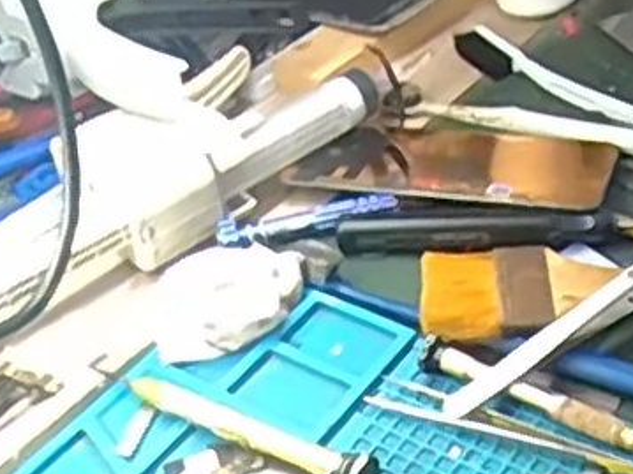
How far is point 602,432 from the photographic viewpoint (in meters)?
0.37

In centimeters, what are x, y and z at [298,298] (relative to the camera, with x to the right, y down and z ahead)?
(-0.7, 2.6, 45.0)

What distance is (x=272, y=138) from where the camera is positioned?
0.50 metres

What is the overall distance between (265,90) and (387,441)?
258 mm

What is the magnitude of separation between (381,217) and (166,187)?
93mm

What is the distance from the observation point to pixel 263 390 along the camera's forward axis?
41.6cm

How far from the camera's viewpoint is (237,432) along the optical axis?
395 millimetres

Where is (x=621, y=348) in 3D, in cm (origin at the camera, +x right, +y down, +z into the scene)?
(12.3, 4.4, 40.8)

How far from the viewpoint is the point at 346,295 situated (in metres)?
0.45

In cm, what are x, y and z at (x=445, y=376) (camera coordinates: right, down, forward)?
(5.0, 5.5, 40.7)

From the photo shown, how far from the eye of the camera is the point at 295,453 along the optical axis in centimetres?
38.0

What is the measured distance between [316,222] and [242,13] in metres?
0.13

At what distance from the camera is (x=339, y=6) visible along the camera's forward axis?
25.90 inches

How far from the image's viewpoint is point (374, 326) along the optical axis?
17.11 inches

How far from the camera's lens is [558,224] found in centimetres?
45.6

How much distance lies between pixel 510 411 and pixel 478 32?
0.27m
